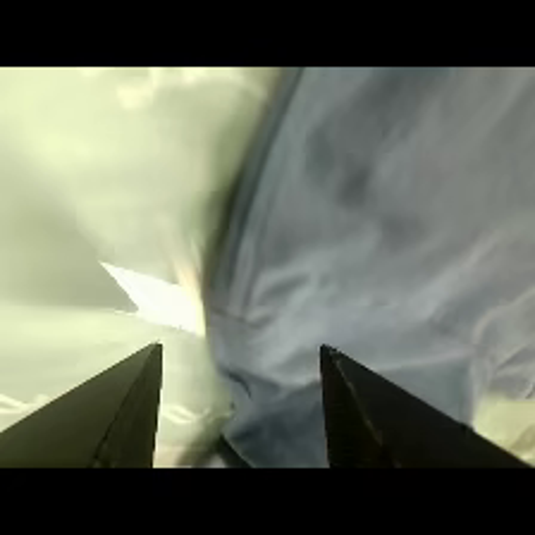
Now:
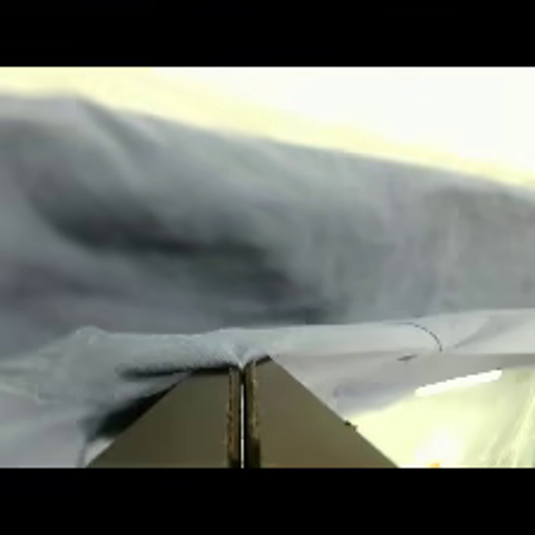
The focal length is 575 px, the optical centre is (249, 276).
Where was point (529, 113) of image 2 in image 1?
out of view
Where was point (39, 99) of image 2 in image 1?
out of view
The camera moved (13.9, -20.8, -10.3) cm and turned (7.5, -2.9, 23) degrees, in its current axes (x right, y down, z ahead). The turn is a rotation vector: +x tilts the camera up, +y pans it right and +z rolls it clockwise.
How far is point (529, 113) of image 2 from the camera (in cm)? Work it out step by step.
Same point in image 1: out of view, so can't triangulate
Depth by eye ~ 42.2 cm
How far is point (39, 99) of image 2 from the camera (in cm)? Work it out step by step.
Same point in image 1: out of view, so can't triangulate
Depth by eye ~ 21.1 cm
